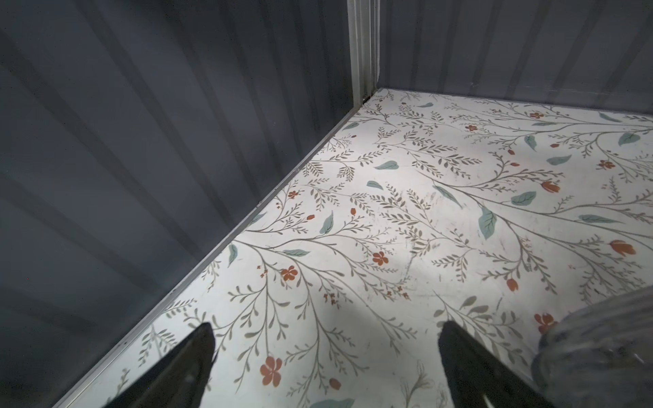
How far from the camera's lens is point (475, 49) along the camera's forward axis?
0.39m

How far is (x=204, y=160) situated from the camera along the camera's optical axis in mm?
274

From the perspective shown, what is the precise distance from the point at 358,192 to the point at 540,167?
0.697ft

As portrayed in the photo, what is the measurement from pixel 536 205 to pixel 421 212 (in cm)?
11.3

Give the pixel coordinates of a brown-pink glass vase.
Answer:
[601,339]

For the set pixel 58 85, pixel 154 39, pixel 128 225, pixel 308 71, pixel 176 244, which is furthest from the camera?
pixel 308 71

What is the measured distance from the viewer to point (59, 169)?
0.18m

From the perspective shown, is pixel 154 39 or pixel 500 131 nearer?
pixel 154 39

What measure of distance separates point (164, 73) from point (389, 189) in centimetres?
26.1

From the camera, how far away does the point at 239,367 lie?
0.18 metres

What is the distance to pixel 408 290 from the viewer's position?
19.9cm

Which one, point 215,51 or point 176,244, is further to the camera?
point 176,244

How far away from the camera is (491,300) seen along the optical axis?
7.26 inches

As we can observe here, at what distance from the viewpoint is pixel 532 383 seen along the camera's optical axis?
0.15 m

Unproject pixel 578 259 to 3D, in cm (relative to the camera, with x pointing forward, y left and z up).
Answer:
(19.4, -21.4, -4.3)

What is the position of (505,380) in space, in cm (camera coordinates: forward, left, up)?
(6.4, -5.0, -4.6)

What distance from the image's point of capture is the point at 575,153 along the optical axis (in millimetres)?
273

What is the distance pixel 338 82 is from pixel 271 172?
0.748 feet
